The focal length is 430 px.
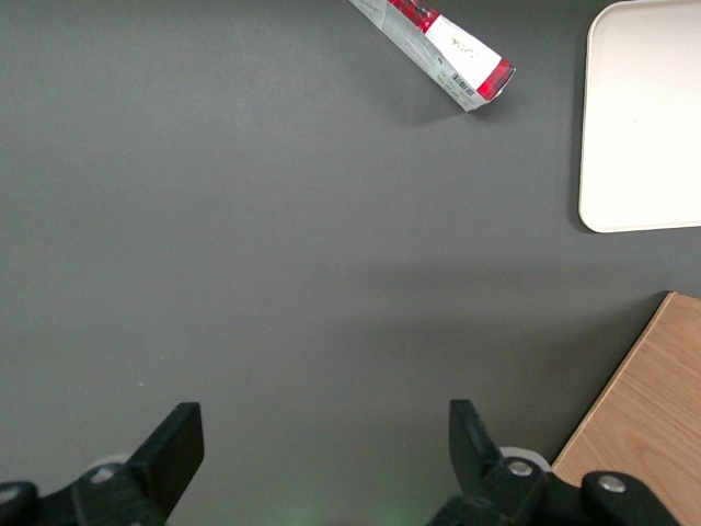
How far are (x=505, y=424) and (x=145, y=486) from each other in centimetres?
60.3

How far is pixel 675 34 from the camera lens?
0.496 metres

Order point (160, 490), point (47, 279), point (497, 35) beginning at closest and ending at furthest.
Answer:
1. point (160, 490)
2. point (497, 35)
3. point (47, 279)

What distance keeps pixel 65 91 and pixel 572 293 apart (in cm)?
69.4

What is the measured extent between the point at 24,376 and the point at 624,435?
816 mm

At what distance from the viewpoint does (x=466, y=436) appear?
12.3 cm

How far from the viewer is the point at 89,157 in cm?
53.1

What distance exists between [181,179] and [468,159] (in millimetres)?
363

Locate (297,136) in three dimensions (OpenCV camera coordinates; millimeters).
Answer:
(-70, -164, 525)

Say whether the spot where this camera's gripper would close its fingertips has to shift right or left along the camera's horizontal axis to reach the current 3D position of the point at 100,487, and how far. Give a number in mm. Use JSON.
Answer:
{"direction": "left", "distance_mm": 47}

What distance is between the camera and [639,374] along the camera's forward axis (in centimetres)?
55.5

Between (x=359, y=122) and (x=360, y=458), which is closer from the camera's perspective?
(x=359, y=122)

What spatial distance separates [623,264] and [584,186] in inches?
4.79

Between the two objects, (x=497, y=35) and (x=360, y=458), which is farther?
(x=360, y=458)

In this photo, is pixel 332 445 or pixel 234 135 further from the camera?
pixel 332 445

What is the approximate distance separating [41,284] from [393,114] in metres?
0.519

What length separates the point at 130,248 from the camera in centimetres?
55.8

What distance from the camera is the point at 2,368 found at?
0.599 meters

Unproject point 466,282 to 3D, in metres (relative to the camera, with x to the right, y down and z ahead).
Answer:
(0.150, 0.018, 0.569)

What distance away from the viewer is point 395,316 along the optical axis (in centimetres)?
58.0

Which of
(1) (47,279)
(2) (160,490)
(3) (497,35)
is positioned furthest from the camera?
(1) (47,279)

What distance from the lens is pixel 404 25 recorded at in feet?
1.405

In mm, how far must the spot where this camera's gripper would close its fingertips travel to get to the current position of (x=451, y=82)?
409

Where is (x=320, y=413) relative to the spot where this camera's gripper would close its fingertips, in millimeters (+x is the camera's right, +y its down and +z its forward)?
(-36, 158, 452)

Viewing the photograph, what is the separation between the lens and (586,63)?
50.1 cm

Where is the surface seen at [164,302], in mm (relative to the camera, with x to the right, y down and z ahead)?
(-257, 47, 576)

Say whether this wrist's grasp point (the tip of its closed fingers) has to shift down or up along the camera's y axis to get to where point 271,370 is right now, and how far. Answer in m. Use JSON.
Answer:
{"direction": "down", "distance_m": 0.092}
